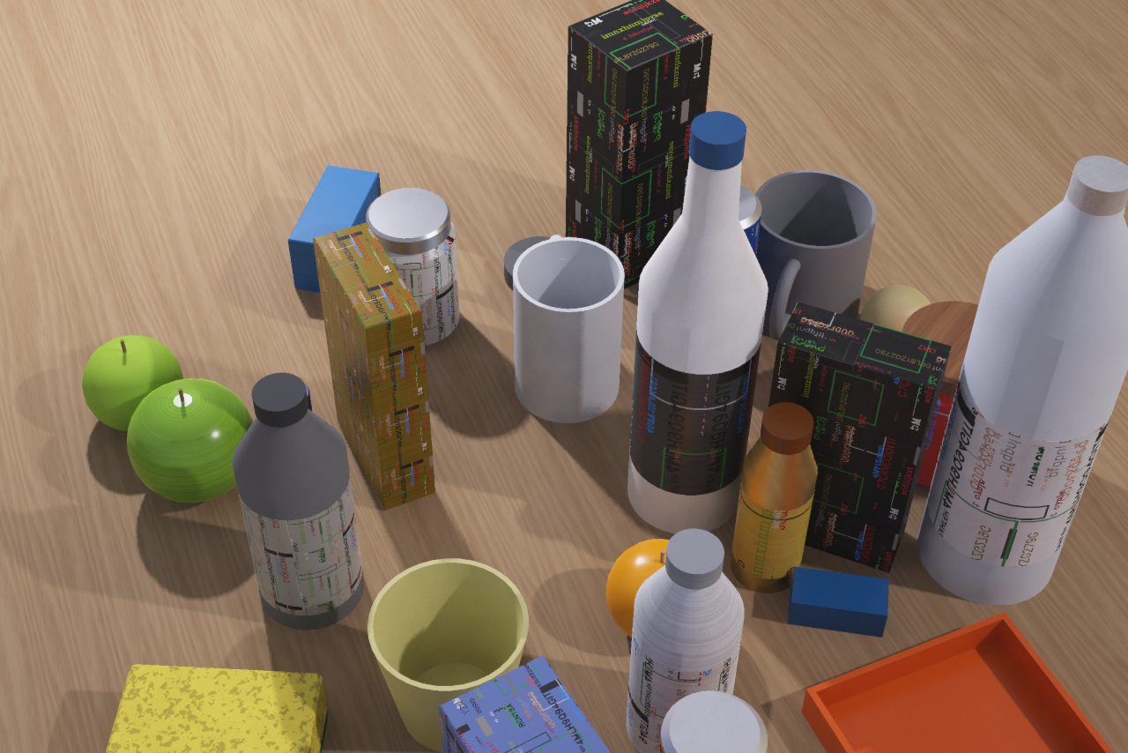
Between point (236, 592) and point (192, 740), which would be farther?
point (236, 592)

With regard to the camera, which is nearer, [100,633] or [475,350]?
[100,633]

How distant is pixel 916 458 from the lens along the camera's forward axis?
953 mm

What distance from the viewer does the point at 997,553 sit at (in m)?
0.979

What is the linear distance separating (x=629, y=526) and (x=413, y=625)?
0.179 m

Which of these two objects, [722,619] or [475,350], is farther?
[475,350]

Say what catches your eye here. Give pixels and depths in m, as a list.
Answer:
- bottle (1033, 396): 0.884 m

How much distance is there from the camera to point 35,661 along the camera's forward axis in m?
0.980

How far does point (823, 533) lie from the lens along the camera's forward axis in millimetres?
1032

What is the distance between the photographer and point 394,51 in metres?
1.437

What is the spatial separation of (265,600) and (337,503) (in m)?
0.103

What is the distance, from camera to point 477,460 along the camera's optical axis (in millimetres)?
1097

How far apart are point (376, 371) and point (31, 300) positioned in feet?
1.222

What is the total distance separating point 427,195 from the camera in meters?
1.130

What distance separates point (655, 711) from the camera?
89.7cm

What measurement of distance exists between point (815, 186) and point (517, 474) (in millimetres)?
313

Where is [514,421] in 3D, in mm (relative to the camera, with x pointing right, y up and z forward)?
(-35, -31, 1123)

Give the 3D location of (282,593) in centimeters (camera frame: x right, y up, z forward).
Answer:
(-17.1, -13.2, 97.4)
